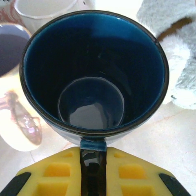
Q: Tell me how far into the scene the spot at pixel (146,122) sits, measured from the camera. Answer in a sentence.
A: Along the camera's viewing axis, the spot at pixel (146,122) is 23.1 cm out.
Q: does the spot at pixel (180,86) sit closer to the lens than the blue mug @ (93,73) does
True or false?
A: false
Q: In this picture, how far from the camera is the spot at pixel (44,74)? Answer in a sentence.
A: The estimated depth of the spot at pixel (44,74) from the camera is 11.8 cm.
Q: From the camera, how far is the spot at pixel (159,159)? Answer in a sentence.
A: The camera sees the spot at pixel (159,159) at a depth of 20.5 cm.
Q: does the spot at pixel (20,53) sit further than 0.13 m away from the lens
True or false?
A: true
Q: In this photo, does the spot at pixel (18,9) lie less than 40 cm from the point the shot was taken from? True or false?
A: true
